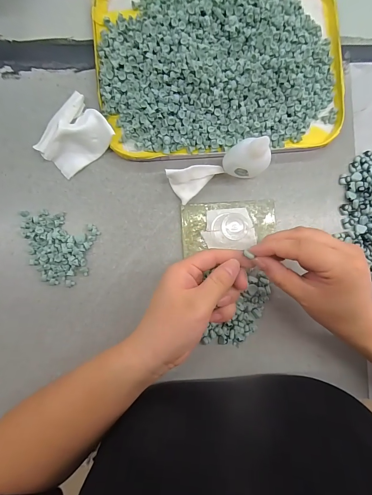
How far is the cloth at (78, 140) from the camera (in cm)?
29.5
